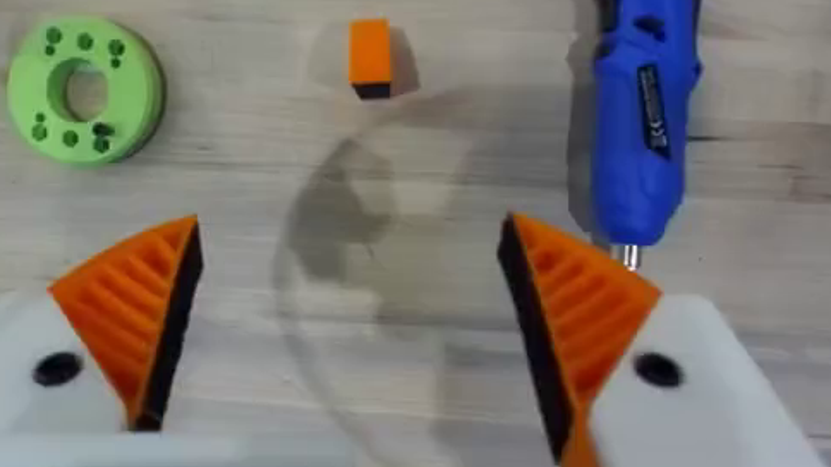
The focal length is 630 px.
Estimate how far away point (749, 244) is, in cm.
36.7
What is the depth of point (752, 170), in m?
0.364
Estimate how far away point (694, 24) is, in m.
0.328
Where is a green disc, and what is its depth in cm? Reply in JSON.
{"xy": [78, 40], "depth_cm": 36.8}
